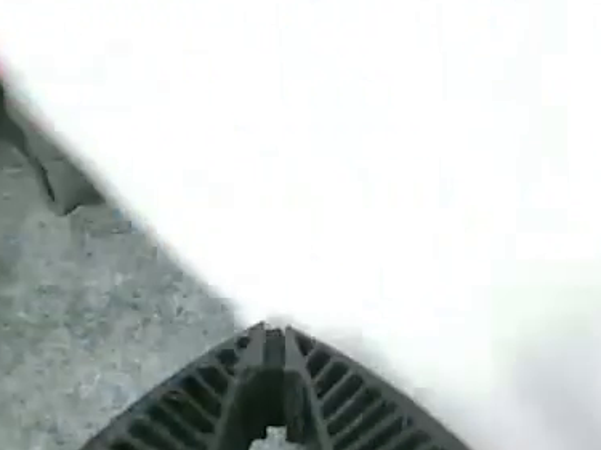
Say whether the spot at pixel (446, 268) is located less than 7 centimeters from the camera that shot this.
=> Nope
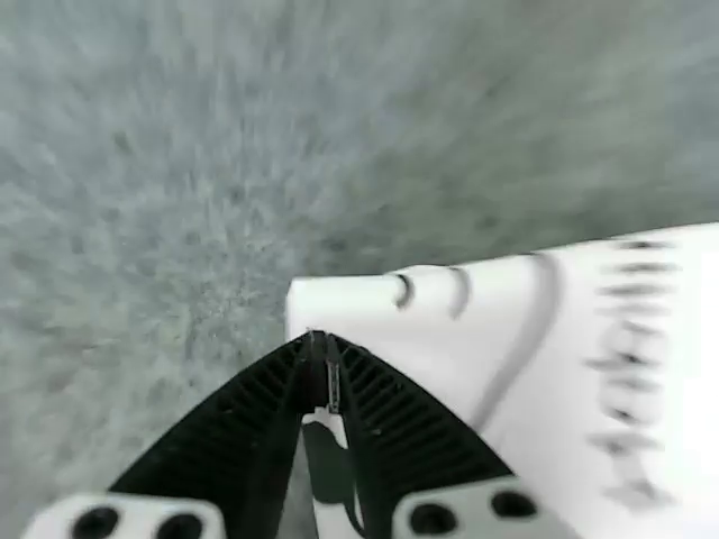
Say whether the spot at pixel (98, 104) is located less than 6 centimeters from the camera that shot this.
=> Nope
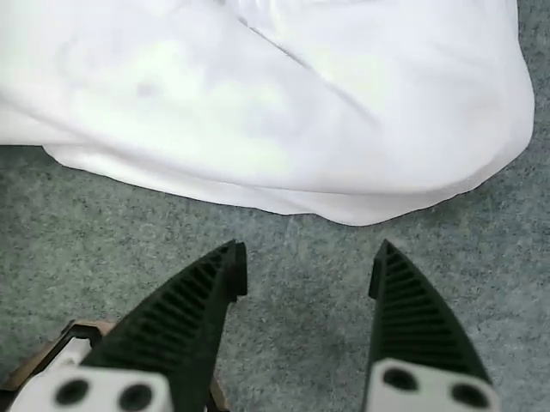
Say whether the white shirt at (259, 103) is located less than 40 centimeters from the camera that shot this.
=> Yep
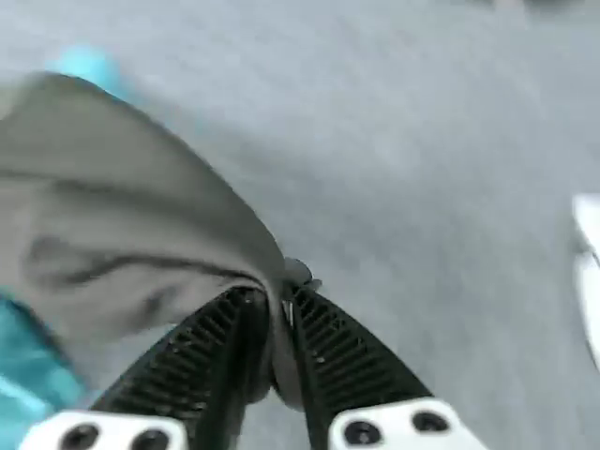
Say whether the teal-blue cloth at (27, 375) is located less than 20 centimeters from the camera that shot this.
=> Nope
